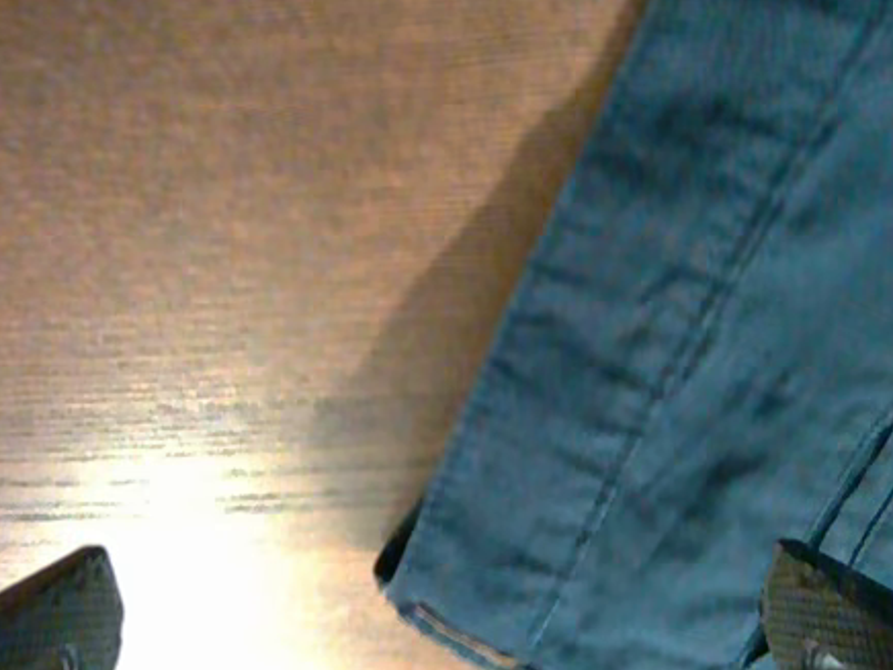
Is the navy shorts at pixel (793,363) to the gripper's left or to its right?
right

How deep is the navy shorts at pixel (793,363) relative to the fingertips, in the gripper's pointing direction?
7.2 centimetres

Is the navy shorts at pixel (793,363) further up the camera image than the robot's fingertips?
yes

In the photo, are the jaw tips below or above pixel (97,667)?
above

